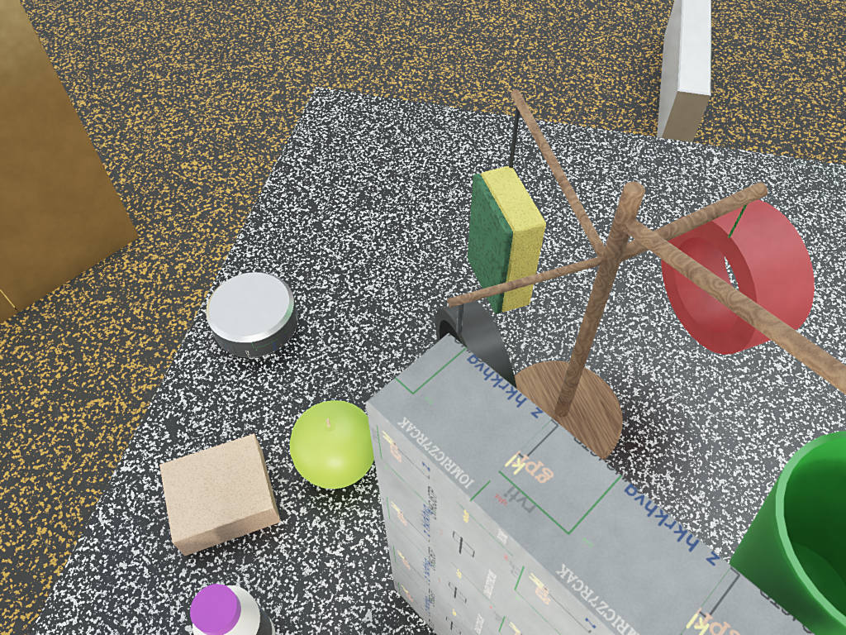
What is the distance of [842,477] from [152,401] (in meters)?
0.560

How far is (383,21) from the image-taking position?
2.433 meters

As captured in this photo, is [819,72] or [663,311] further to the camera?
[819,72]

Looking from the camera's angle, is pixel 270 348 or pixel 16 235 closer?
pixel 270 348

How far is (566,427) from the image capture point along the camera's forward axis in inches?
24.52

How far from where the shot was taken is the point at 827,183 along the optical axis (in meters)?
0.816

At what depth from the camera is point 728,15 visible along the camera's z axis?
2.436 metres

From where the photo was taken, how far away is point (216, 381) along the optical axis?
2.195 feet

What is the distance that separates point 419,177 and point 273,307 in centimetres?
26.0

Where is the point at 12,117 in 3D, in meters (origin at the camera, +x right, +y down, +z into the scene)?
(-0.840, -0.409, 1.433)

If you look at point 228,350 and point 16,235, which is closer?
point 228,350

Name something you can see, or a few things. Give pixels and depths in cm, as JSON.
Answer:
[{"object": "bottle", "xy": [228, 613], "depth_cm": 45.2}]

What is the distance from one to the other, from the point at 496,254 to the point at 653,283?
0.789 feet

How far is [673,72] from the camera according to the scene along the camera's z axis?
1978 millimetres

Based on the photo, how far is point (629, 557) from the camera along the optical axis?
0.264 meters

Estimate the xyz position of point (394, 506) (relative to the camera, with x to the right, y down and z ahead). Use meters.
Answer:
(-0.016, 0.103, 0.382)

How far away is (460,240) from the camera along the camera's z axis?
770 millimetres
